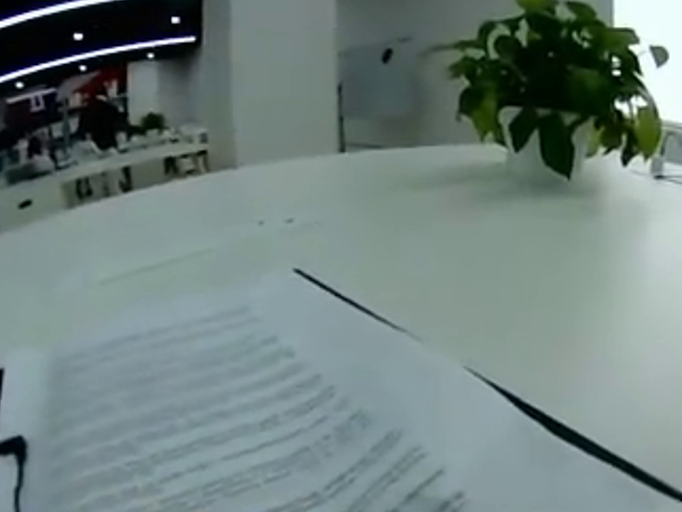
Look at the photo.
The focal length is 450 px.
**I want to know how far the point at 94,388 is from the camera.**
That's 196 mm.

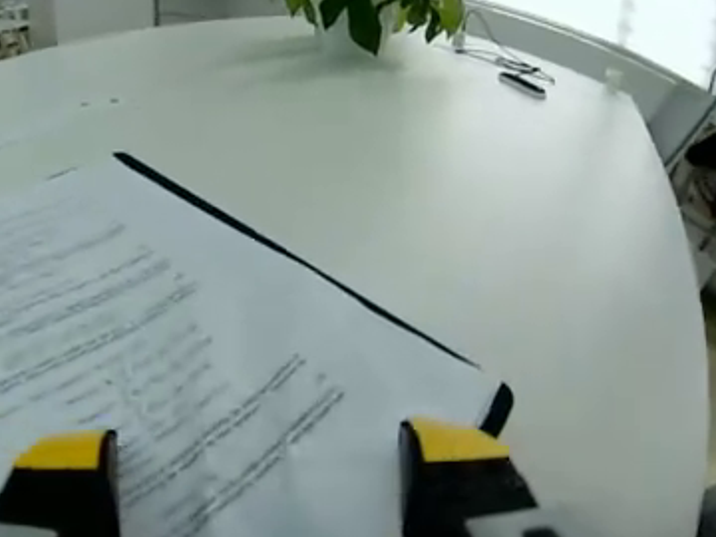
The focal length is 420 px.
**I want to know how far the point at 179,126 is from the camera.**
That's 341 mm.

